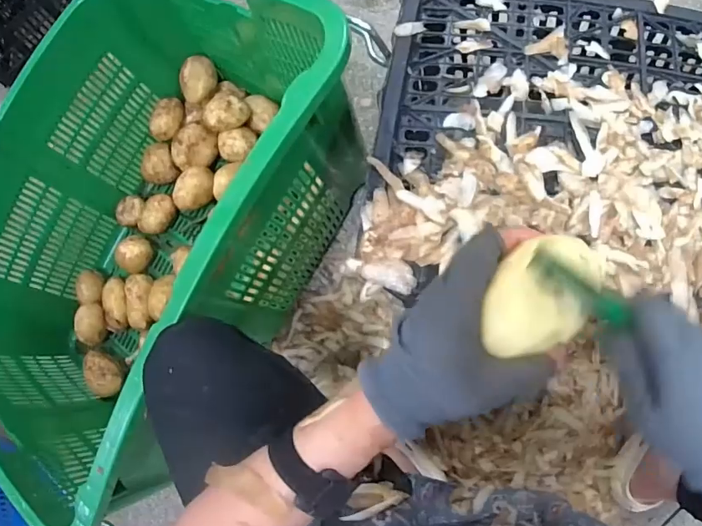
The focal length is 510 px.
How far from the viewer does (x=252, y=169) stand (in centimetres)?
44.3

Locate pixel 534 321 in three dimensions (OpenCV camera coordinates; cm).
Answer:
(9.3, 3.0, 24.8)

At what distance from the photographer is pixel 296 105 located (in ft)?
1.481

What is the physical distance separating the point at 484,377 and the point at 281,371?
19.3 cm

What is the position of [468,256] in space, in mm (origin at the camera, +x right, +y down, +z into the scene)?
(63, -4, 271)

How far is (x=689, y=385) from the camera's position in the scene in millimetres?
216

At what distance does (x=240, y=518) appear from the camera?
0.283m

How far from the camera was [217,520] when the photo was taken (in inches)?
11.24

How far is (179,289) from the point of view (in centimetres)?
43.5

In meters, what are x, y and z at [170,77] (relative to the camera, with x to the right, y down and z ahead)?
(-0.344, -0.325, 0.855)

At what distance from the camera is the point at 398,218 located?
478 mm

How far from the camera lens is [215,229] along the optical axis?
43.7 cm

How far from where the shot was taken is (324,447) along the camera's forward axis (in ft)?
0.938
